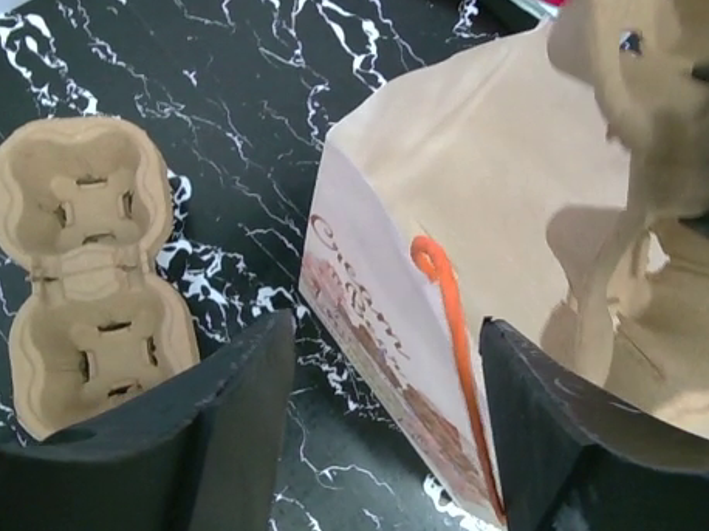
> Depth reading at the surface at (x=102, y=327)? I need it in cm. Just the number.
43.2
> Quick one: depth of the surface at (x=273, y=417)? I need it in cm. Just the number.
12.1
> From the camera, how far is the surface at (x=172, y=488)? I need it in cm. Just the number.
6.7
> i need the depth for the surface at (x=542, y=457)
I need it in cm. Just the number.
8.6
